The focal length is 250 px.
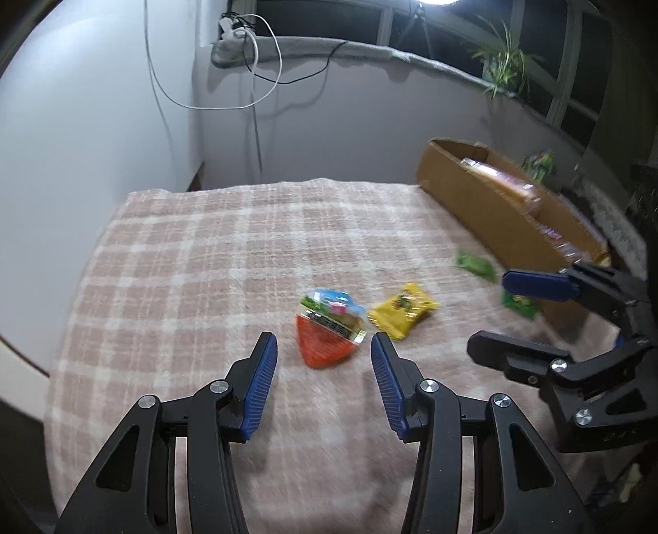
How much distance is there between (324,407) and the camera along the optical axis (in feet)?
0.39

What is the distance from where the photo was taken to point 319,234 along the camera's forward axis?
0.21 metres

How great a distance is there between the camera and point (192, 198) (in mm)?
223

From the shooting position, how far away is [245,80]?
43.2 cm

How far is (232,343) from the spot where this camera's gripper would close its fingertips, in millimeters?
54

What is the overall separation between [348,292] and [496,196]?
16.6cm

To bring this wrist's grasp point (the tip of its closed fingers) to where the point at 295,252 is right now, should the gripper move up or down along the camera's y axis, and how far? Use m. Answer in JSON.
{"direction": "up", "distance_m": 0.050}

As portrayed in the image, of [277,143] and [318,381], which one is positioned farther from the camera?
[277,143]

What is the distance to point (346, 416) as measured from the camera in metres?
0.12

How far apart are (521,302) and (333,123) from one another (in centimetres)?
57.3

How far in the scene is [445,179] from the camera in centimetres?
24.0

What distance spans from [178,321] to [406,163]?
2.330 ft

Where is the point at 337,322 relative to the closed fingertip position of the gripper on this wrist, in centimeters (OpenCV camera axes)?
(0.8, -0.8, 0.7)

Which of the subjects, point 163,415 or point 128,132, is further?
point 128,132

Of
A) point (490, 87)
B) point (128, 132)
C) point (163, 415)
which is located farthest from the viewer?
point (490, 87)

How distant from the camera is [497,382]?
5.14 inches

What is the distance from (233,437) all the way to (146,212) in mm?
236

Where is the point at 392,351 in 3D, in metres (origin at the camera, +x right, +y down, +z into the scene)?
(0.028, 0.033, 0.099)

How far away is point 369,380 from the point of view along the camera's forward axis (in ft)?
0.43

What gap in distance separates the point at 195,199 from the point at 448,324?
25.0 cm

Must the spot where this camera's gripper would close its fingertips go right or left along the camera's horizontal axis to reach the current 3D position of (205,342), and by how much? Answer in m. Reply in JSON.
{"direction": "left", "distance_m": 0.070}

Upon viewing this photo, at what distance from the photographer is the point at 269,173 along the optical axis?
0.63 metres

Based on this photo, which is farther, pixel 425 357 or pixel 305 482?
pixel 425 357

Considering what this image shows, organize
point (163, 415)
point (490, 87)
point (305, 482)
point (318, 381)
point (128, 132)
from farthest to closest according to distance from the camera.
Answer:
point (490, 87) > point (128, 132) > point (318, 381) > point (305, 482) > point (163, 415)

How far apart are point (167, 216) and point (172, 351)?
14.0 centimetres

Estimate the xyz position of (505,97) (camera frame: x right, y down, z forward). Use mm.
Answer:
(562, -546, 483)

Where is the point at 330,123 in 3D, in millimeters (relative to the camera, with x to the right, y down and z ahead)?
(15, -373, 553)
